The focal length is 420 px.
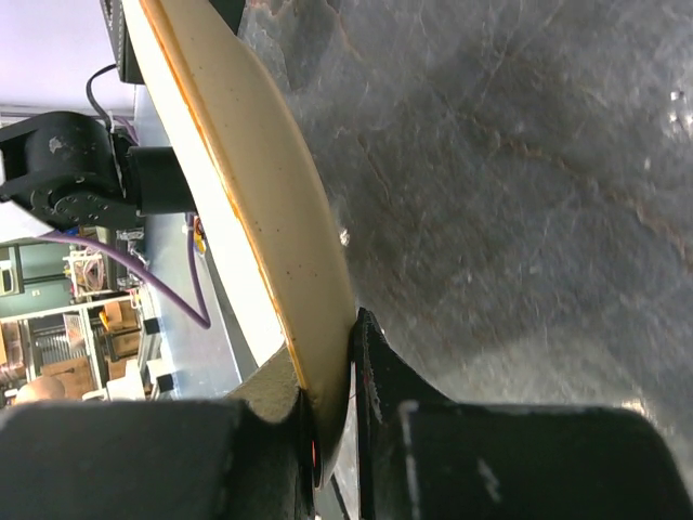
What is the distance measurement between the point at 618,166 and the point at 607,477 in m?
0.110

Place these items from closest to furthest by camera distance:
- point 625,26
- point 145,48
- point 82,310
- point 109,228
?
point 625,26, point 145,48, point 109,228, point 82,310

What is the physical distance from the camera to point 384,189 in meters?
0.198

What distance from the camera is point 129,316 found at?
10.818ft

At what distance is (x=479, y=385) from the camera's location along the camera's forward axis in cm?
16.8

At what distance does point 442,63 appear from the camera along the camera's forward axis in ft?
0.523

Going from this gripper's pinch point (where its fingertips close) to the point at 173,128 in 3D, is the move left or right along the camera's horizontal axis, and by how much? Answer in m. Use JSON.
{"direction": "left", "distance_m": 0.085}

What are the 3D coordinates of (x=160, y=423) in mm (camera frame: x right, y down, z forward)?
(-14, 13, 33)

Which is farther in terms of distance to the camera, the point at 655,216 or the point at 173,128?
the point at 173,128

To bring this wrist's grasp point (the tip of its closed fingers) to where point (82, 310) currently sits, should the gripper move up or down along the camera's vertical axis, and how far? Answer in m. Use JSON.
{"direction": "down", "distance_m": 0.374}

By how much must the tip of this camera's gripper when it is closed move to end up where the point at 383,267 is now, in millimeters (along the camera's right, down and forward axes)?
(21, -18, 58)

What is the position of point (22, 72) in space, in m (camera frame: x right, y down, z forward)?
(-0.438, -0.257, 0.571)

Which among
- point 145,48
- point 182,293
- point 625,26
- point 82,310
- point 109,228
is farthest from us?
point 82,310

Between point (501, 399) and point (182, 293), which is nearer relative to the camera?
point (501, 399)

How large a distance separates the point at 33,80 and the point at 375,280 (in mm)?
640

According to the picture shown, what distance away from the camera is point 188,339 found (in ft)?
1.926

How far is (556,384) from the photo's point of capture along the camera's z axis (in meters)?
0.140

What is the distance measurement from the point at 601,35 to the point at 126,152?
1.199 ft

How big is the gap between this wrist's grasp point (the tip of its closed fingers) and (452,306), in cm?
5.3

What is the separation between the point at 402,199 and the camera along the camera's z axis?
19.0cm

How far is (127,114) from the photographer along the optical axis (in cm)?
69.5

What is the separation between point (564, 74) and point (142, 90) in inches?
24.97

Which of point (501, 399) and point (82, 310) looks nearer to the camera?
point (501, 399)

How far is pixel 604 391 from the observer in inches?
5.02

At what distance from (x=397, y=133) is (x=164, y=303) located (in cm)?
62.6

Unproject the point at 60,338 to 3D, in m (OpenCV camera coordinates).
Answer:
(-2.216, 0.604, 3.273)
